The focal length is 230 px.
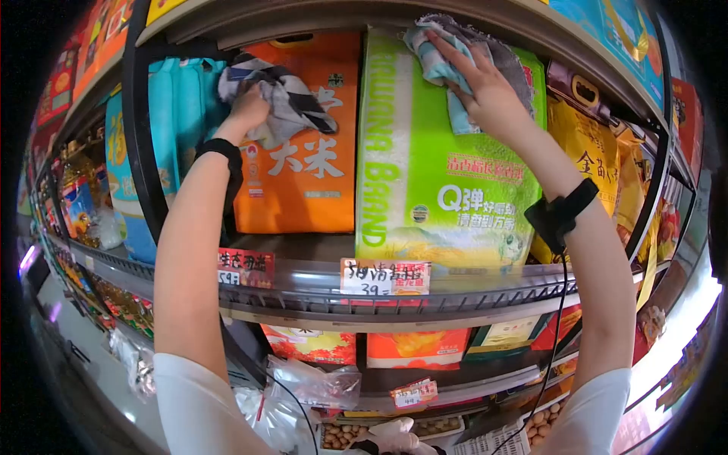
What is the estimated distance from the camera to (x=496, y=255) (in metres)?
0.313

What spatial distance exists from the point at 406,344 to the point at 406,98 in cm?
54.5

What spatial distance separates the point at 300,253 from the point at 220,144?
0.801 ft

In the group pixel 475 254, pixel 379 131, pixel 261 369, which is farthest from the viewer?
pixel 261 369

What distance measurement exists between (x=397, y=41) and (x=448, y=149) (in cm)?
16.2

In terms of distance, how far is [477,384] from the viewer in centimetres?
60.5

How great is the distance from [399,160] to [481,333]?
0.511 meters

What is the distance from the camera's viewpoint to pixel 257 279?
0.999ft

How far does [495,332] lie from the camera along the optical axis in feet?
1.715

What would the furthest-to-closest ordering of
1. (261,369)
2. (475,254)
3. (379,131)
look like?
(261,369) > (475,254) > (379,131)

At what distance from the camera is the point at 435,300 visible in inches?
11.88

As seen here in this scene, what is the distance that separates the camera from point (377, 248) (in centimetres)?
31.5

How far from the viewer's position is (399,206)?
297 mm

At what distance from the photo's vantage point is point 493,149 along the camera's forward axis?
269 millimetres

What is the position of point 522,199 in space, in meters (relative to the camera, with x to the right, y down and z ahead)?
(0.220, -0.037, 0.286)

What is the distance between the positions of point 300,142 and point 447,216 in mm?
269

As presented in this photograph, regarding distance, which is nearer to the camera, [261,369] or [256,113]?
[256,113]

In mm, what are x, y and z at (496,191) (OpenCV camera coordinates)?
(172, -47, 285)

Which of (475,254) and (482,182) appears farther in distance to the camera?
(475,254)

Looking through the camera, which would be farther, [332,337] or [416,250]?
[332,337]

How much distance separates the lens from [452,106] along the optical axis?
24.4 centimetres

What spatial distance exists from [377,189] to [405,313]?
0.171 m

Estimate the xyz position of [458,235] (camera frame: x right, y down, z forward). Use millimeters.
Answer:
(119, 13, 305)
